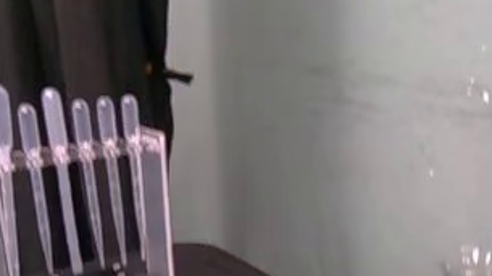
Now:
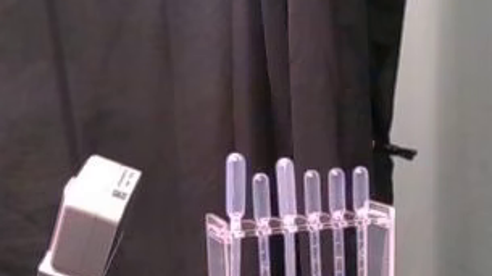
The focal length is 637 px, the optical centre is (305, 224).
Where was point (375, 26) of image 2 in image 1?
out of view
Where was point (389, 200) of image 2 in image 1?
[166, 125]
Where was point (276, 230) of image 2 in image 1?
[48, 161]
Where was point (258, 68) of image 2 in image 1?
out of view
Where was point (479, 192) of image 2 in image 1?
[254, 114]
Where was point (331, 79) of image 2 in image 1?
[98, 3]
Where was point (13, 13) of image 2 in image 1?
out of view
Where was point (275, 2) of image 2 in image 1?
out of view
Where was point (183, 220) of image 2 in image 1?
out of view
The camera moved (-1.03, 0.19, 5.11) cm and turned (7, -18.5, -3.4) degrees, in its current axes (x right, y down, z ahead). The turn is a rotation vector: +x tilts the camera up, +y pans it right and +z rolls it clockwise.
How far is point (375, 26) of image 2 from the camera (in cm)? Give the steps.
In image 1: out of view, so can't triangulate
Estimated depth ~ 108.5 cm
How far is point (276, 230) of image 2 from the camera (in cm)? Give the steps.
In image 1: (48, 161)
Lens distortion: small
Without the rotation = (48, 161) rotated by (-7, 18.5, 3.4) degrees = (269, 233)
Shift in x = 269 - 276 = -7 px, too small to triangulate
Estimated depth ~ 52.7 cm
